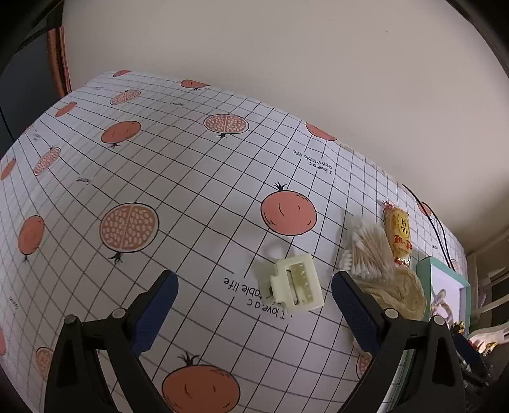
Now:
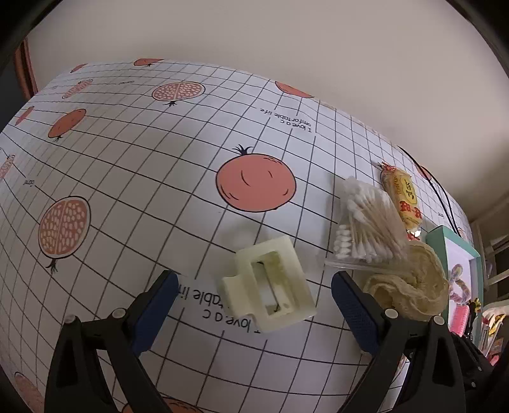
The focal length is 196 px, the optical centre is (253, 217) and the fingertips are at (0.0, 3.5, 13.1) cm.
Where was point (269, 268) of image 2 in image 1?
[294, 275]
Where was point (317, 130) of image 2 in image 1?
[336, 172]
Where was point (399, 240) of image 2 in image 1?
[387, 264]
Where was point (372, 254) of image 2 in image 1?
[366, 272]
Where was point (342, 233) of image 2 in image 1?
[346, 256]
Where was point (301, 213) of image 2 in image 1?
[318, 239]
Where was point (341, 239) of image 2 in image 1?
[345, 260]
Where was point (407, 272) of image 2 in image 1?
[392, 289]
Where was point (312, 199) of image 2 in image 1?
[327, 229]
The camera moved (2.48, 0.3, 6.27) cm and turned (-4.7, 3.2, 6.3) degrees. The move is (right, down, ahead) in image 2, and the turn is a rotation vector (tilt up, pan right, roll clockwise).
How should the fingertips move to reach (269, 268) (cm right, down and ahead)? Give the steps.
Same point in image 1: (294, 275)
Lens distortion: too large to triangulate
Depth ≈ 11.8 cm
Right of the camera = (x - centre x) × depth / focal length = (269 - 253) × 11.8 / 196 = 1.0 cm
Down from the camera = (y - centre y) × depth / focal length = (268 - 217) × 11.8 / 196 = 3.1 cm
From the fingertips = (right, down, depth) - fingertips = (1.0, 3.1, 11.8) - (0.0, 3.5, 13.1) = (1.0, -0.4, -1.3) cm
Would closing now pinch that exact spot? yes
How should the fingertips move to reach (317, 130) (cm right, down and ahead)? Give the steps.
Same point in image 1: (336, 172)
Lens distortion: too large to triangulate
Depth ≈ 22.2 cm
Right of the camera ≈ 8.1 cm
Down from the camera ≈ -11.0 cm
From the fingertips = (right, down, depth) - fingertips = (8.1, -11.0, 22.2) - (0.0, 3.5, 13.1) = (8.1, -14.5, 9.1) cm
Would closing now pinch that exact spot? no
